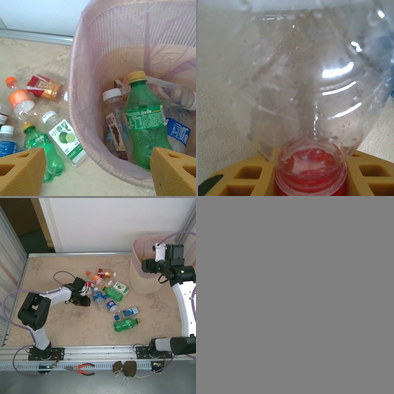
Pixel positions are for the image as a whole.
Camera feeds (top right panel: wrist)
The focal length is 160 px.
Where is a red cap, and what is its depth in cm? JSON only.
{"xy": [310, 173], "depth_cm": 6.3}
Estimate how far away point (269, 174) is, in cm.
6.4
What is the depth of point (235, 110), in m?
0.083
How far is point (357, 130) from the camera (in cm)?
10.5
